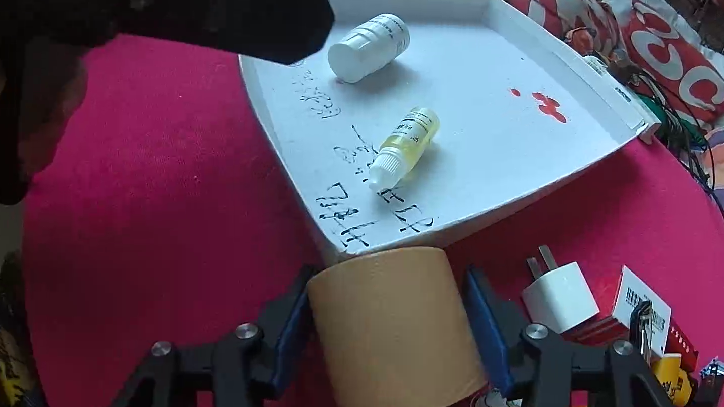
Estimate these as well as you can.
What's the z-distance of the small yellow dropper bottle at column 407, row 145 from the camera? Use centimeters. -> 15.7 cm.
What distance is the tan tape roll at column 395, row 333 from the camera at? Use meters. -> 0.079 m.
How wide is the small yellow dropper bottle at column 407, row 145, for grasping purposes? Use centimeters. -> 2.0 cm.
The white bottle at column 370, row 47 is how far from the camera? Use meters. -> 0.194 m.
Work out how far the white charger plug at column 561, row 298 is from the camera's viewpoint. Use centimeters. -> 11.5 cm.
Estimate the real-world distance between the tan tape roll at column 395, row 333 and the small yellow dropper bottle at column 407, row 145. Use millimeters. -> 100 mm.
